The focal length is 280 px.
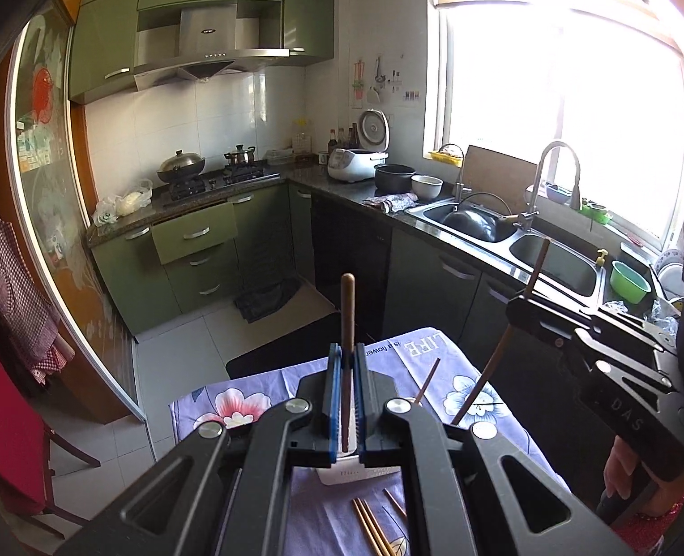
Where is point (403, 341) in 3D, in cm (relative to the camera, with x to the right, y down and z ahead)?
(13.9, 14.3, 60.5)

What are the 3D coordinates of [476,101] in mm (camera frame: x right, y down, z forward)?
(709, -947, 1114)

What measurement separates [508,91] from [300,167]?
4.683 feet

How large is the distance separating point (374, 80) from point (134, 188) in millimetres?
1721

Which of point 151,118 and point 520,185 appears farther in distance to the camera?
point 151,118

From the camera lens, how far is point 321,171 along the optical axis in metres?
1.69

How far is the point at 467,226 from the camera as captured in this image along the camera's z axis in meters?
0.99

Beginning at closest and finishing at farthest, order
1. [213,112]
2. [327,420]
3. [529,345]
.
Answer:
[327,420]
[529,345]
[213,112]

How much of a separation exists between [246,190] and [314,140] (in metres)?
0.88

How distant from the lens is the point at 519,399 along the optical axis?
753mm

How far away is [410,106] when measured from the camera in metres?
1.34

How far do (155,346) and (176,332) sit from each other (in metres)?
0.19

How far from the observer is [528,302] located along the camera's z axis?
0.410 feet

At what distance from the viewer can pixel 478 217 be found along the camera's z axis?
3.265ft

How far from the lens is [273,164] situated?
1.94 m

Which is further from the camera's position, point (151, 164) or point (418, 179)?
point (151, 164)

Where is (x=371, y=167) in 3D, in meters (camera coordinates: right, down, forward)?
(0.154, -0.588, 1.377)

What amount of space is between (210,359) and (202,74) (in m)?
1.76

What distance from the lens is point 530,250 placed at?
927 millimetres

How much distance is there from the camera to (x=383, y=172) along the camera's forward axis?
3.992 feet

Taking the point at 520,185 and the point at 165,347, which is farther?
the point at 165,347

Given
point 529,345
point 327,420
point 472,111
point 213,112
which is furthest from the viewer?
point 213,112

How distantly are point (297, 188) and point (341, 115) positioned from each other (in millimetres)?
712
